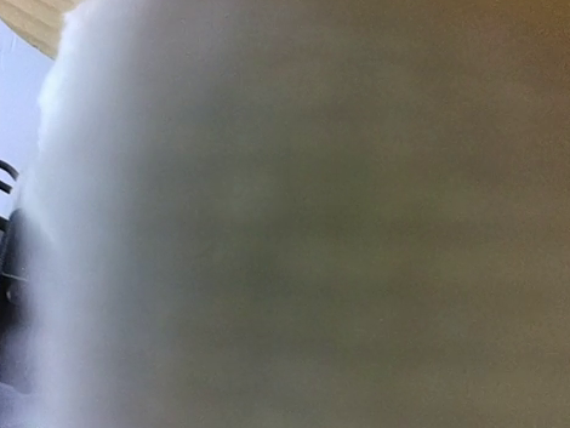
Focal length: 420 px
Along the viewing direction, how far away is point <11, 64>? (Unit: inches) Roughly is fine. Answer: 13
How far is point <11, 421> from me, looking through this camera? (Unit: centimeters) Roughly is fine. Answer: 9
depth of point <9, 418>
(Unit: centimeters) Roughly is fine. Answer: 9
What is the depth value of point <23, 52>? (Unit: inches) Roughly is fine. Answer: 13
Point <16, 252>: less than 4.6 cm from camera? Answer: No.
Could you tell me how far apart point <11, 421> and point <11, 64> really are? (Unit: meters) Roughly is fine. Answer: 0.36
